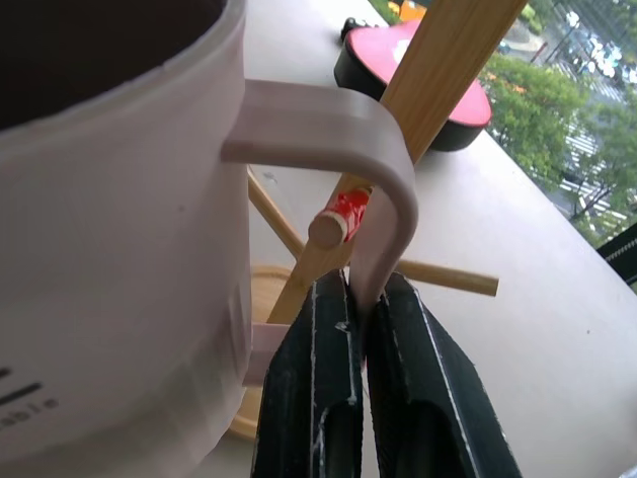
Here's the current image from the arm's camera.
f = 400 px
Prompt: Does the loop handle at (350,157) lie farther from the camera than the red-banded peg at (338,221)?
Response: no

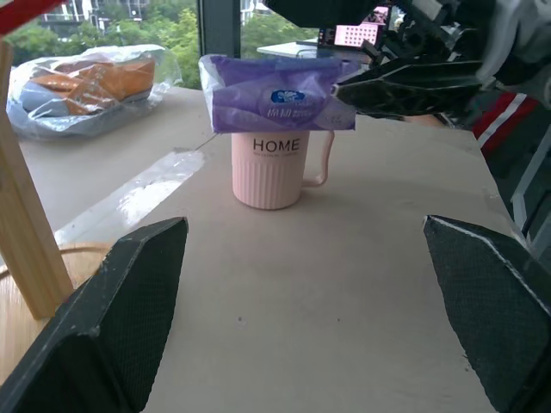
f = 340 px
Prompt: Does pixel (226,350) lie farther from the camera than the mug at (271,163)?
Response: no

